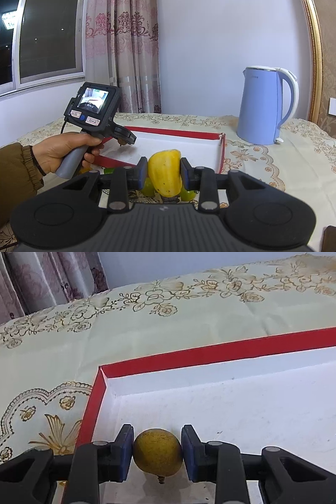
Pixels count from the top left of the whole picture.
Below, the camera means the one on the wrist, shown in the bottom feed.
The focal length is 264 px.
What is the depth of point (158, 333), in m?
0.307
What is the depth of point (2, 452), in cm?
21.3
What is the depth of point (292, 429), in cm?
17.0
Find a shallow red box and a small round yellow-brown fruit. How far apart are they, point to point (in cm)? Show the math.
Shallow red box: at (265, 340), depth ~ 20.6 cm
Small round yellow-brown fruit: at (158, 451), depth ~ 13.1 cm
Offset in the image plane ~ 11.1 cm
Depth offset = 20.6 - 13.1 = 7.5 cm
Straight-line distance = sqrt(offset in the image plane**2 + depth offset**2) = sqrt(11.1**2 + 7.5**2) = 13.4 cm
